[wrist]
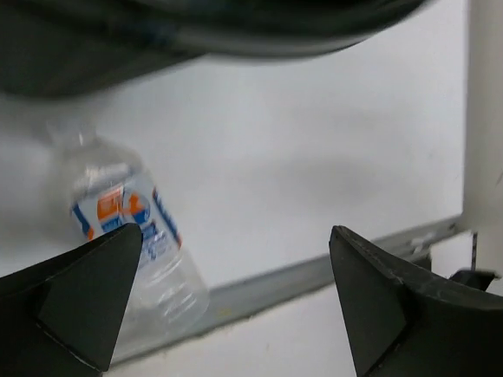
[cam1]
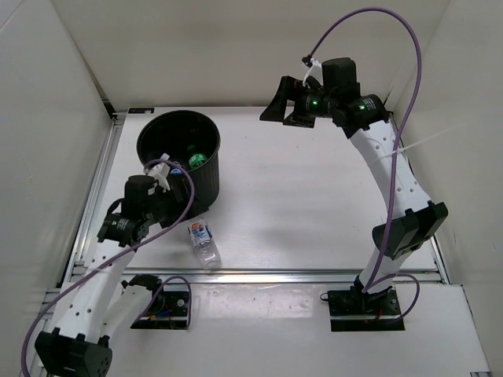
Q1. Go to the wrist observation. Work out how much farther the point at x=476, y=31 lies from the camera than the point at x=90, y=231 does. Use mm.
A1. Around 486 mm deeper.

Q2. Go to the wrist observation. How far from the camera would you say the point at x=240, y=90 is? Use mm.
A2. The point at x=240, y=90 sits about 383 mm away.

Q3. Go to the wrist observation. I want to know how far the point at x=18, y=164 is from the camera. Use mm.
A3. Roughly 261 mm from the viewpoint.

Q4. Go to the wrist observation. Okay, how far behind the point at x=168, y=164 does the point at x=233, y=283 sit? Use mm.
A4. 56 mm behind.

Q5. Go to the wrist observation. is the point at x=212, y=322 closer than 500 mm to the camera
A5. Yes.

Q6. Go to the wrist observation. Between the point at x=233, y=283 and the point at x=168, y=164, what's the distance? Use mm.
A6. It's about 157 mm.

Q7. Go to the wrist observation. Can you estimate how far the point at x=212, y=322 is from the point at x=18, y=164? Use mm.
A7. Somewhere around 246 mm.

